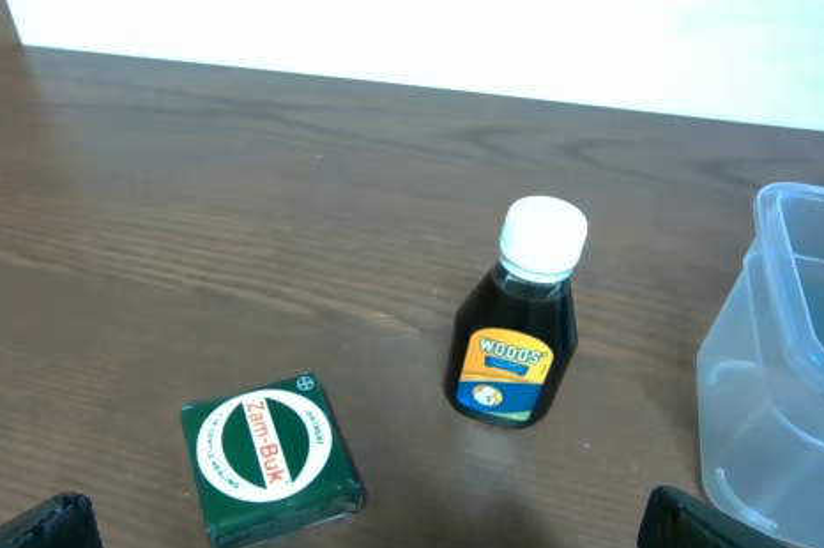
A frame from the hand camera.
Toward the dark bottle, the white cap at column 547, row 223 must move in the image in this vertical direction: down.
Looking at the white cap at column 547, row 223, you'd find the gripper off to the left in this shot.
As seen in the photo, from the dark bottle the gripper is off to the left.
